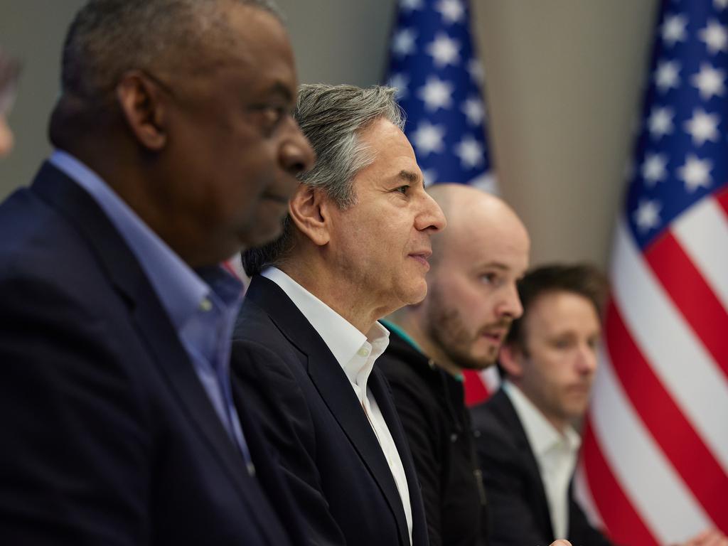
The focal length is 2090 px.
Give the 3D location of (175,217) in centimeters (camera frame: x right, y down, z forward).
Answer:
(-20, -6, 218)

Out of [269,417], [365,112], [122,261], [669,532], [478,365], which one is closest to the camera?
[122,261]

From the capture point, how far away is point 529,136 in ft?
30.2

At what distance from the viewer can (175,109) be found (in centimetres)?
214

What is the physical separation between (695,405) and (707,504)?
0.39 m

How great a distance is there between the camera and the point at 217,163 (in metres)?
2.18

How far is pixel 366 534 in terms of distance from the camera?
3.21 metres

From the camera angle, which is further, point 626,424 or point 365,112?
point 626,424

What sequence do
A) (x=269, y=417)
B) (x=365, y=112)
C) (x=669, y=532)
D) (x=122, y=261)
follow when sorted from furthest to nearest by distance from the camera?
1. (x=669, y=532)
2. (x=365, y=112)
3. (x=269, y=417)
4. (x=122, y=261)

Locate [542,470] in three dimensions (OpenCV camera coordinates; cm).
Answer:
(59, 65, 686)

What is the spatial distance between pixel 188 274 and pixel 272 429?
0.85 meters

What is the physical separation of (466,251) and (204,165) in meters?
3.63

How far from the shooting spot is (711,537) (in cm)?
526

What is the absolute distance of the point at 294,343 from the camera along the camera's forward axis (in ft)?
11.3

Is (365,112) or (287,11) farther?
(287,11)

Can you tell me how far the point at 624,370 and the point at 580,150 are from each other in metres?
1.21

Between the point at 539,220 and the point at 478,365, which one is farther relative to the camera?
the point at 539,220

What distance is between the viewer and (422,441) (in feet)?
15.4

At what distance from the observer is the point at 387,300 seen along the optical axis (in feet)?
12.5

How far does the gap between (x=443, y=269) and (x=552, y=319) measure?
166 cm

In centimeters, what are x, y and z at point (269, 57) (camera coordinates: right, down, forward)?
(-10, -23, 223)

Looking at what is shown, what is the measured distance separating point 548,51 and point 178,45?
23.4 feet

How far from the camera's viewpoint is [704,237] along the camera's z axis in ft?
27.8
